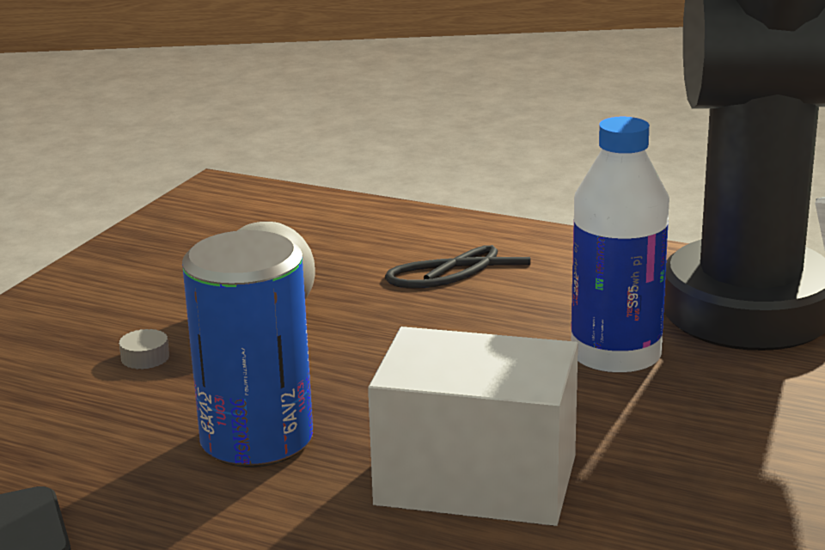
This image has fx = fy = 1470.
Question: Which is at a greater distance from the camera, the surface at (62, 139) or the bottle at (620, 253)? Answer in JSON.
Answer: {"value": "surface at (62, 139)"}

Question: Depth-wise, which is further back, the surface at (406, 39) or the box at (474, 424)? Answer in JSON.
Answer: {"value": "surface at (406, 39)"}

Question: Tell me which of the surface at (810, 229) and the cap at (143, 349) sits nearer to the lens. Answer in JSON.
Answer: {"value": "cap at (143, 349)"}

